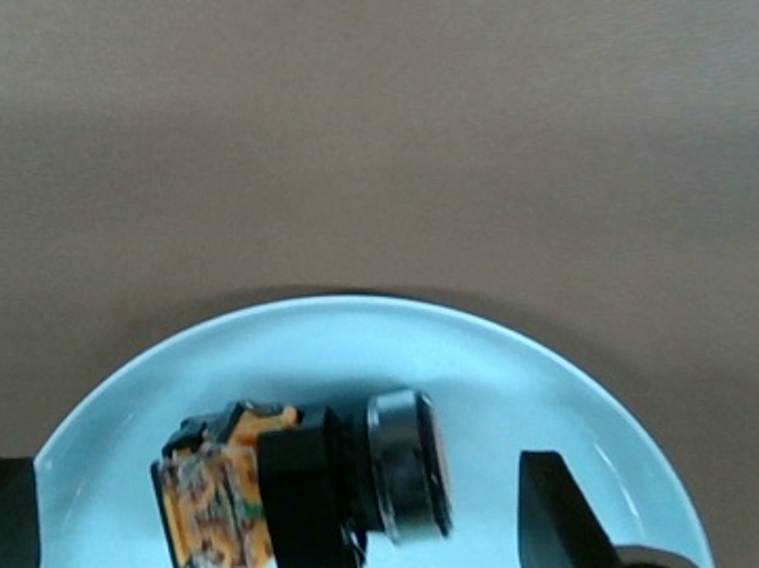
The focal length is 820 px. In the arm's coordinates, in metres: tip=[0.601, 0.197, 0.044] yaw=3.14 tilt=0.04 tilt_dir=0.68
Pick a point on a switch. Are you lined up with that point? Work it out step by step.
Switch: pixel (297, 489)
Where the gripper would land: (301, 378)
Offset right in the picture ≈ 0.001 m
Offset up in the picture ≈ -0.015 m
Picture right, in the arm's axes = (cos(yaw), sin(yaw)) = (cos(3.14), sin(3.14)) = (-1.000, 0.002)
Picture up, in the arm's axes = (-sin(yaw), cos(yaw)) = (-0.002, -1.000)
Move = offset right × picture right + offset up × picture up = 0.001 × (-1.000, 0.002) + (-0.015) × (-0.002, -1.000) = (-0.001, 0.015) m
Goal = tip + move = (0.601, 0.197) + (-0.001, 0.015) = (0.600, 0.212) m
Distance to move = √((-0.001)² + 0.015²) = 0.015 m
Lined up (within 0.02 m)? 0.015 < 0.02, so yes
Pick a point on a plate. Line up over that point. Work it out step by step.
Plate: pixel (579, 417)
Where the gripper would land: (301, 378)
Offset right in the picture ≈ 0.071 m
Offset up in the picture ≈ -0.009 m
Picture right, in the arm's axes = (cos(yaw), sin(yaw)) = (cos(3.14), sin(3.14)) = (-1.000, 0.002)
Picture up, in the arm's axes = (-sin(yaw), cos(yaw)) = (-0.002, -1.000)
Move = offset right × picture right + offset up × picture up = 0.071 × (-1.000, 0.002) + (-0.009) × (-0.002, -1.000) = (-0.071, 0.009) m
Goal = tip + move = (0.601, 0.197) + (-0.071, 0.009) = (0.530, 0.206) m
Distance to move = √((-0.071)² + 0.009²) = 0.072 m
Lined up already (within 0.02 m)? 0.072 ≥ 0.02, so no
